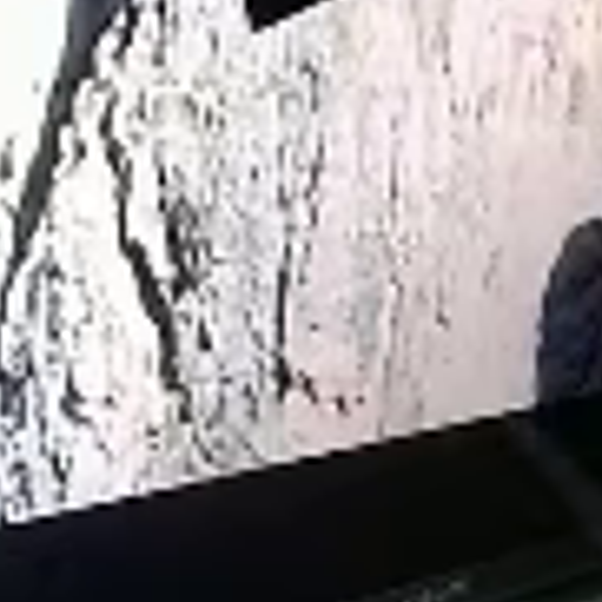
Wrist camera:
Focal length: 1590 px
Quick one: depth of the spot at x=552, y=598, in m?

Its depth is about 0.31 m.

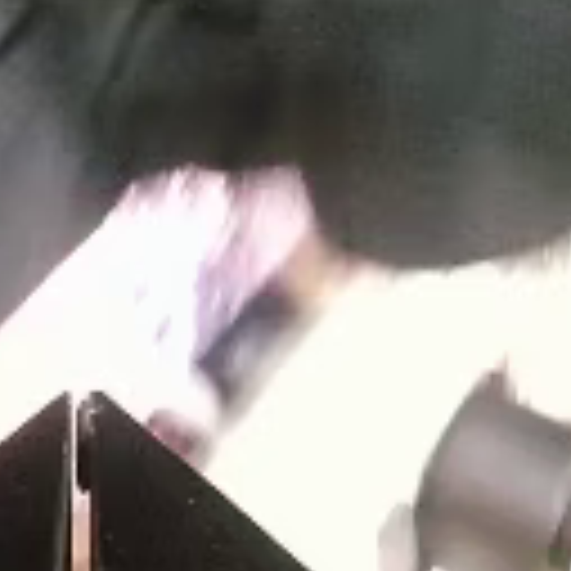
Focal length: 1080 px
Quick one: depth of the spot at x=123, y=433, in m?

Its depth is about 0.14 m.

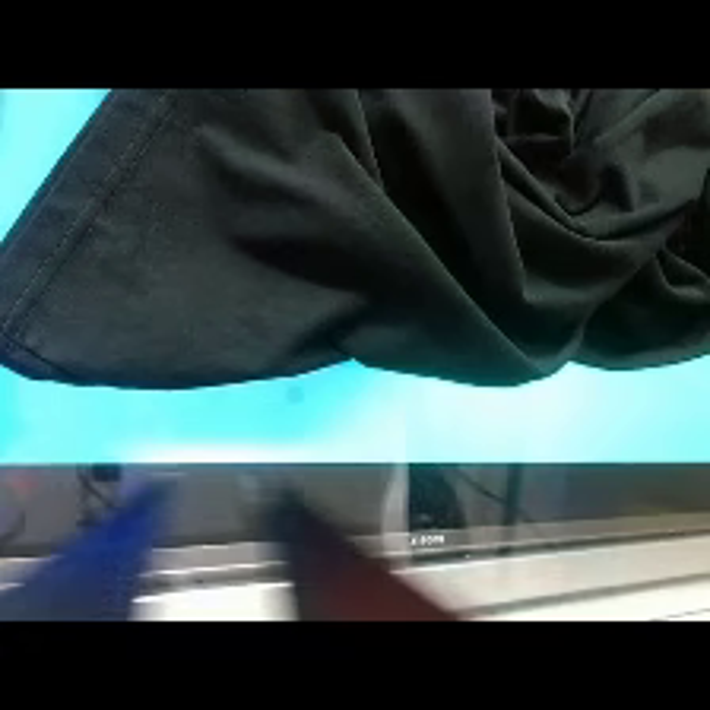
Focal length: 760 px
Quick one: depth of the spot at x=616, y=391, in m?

Its depth is about 0.37 m.

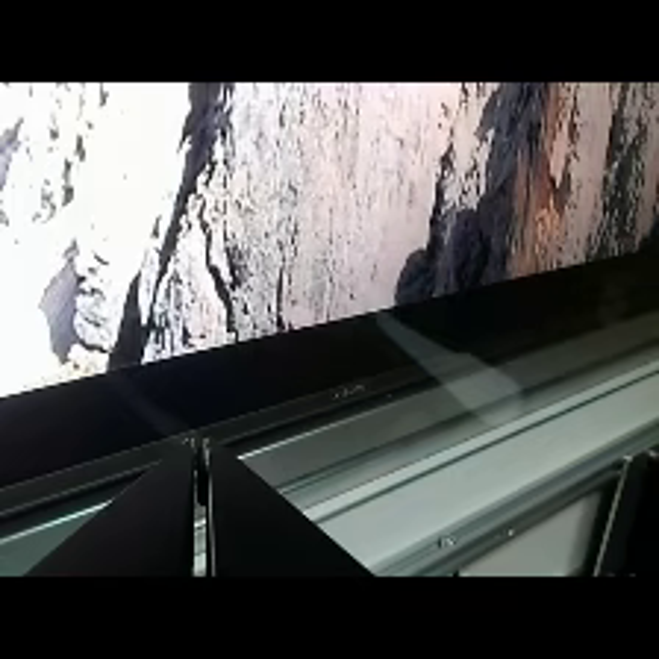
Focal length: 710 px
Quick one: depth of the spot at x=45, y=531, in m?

Its depth is about 0.25 m.

